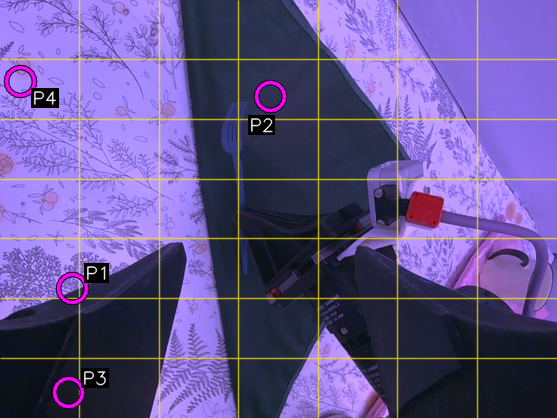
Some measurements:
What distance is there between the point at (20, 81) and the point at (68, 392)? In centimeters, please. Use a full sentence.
The point at (20, 81) and the point at (68, 392) are 29.5 cm apart.
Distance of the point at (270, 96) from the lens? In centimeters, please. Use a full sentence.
The point at (270, 96) is at a depth of 38.0 cm.
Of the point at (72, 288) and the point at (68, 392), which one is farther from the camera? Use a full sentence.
Checking the point at (68, 392) against the point at (72, 288), the farther from the camera turns out to be the point at (72, 288).
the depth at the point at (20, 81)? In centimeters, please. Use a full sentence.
The z-distance from the camera to the point at (20, 81) is 27.2 cm.
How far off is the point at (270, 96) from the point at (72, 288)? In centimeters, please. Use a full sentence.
The vector from the point at (72, 288) to the point at (270, 96) has a length of 27.8 cm.
